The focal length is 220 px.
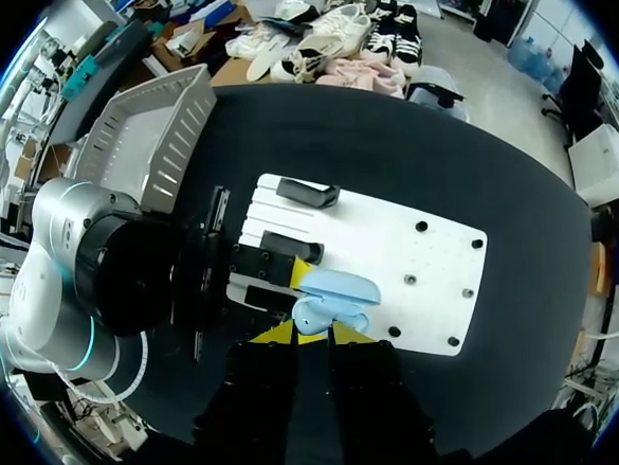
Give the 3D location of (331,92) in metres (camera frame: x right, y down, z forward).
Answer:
(0.032, -0.211, 0.288)

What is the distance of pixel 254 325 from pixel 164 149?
0.256 m

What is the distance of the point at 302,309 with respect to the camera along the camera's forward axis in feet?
0.367

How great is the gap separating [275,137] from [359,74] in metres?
0.389

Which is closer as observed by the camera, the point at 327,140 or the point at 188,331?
the point at 188,331

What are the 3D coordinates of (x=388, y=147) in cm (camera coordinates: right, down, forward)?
(10.2, -11.0, 26.1)

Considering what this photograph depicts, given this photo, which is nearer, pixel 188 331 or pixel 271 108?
pixel 188 331

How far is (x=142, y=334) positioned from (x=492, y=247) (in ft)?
1.636

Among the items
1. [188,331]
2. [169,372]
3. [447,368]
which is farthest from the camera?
[169,372]

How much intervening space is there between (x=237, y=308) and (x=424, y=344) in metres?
0.229

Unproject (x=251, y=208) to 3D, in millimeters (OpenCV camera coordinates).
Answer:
(-70, -30, 263)

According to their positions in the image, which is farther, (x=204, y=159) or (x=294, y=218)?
(x=204, y=159)

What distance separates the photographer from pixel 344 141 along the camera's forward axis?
27.0 centimetres

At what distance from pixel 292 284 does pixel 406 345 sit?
0.173m

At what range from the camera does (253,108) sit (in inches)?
11.87

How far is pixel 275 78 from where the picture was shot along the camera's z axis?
55.8 centimetres

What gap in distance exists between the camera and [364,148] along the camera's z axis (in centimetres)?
26.5

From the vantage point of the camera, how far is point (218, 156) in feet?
0.966

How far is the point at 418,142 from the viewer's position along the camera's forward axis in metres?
0.257

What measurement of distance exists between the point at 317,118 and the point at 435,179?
0.178 meters

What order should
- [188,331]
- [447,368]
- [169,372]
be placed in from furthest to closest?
[169,372]
[447,368]
[188,331]

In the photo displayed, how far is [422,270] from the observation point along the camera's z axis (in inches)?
8.81

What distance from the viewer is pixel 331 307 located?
0.367 ft
